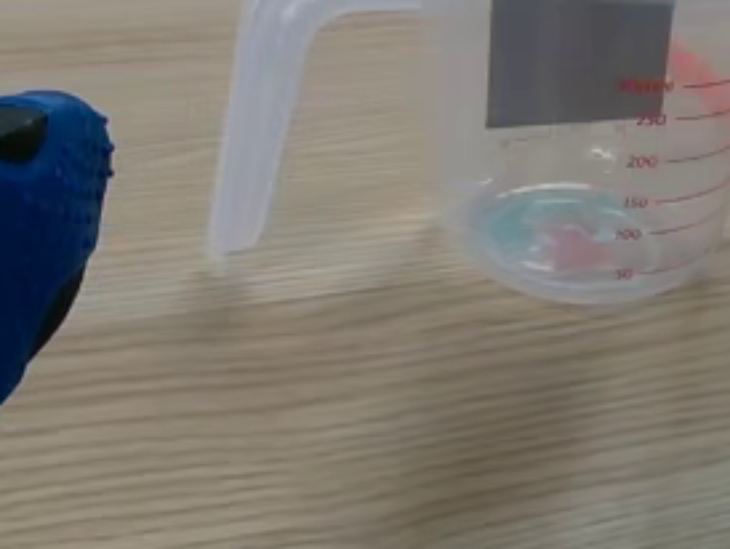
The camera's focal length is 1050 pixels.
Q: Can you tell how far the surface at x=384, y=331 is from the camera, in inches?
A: Roughly 10.1 inches from the viewpoint.
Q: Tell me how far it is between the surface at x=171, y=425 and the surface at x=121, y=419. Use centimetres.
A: About 1.1 centimetres.
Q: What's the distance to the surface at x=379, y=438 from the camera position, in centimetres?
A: I'd estimate 22.5 centimetres.
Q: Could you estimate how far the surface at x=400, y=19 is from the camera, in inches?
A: Looks like 17.2 inches.
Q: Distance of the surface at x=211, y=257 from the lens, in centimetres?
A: About 28.0 centimetres.
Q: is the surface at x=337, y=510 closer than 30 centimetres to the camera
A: yep
